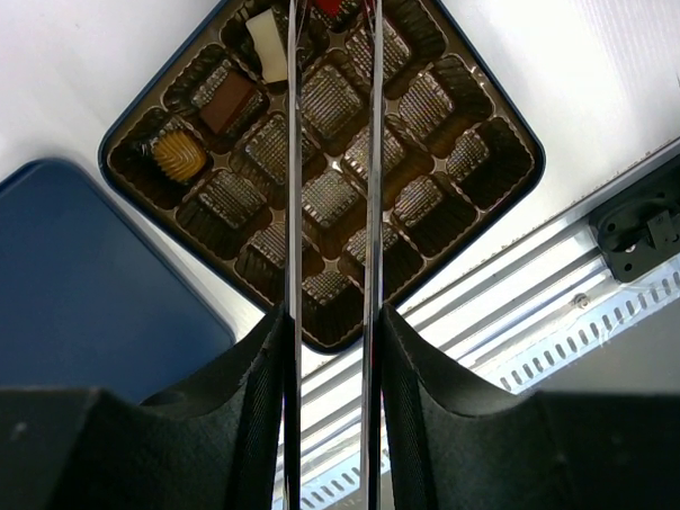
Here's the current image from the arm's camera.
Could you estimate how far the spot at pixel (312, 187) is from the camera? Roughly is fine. It's 0.29 m away.
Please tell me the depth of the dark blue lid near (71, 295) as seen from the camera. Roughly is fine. That's 0.30 m.
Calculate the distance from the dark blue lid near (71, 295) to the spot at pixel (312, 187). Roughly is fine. About 0.18 m apart.
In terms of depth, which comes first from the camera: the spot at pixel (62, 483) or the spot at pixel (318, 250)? I'd say the spot at pixel (62, 483).
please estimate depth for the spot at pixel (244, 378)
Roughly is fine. I'd estimate 0.08 m.
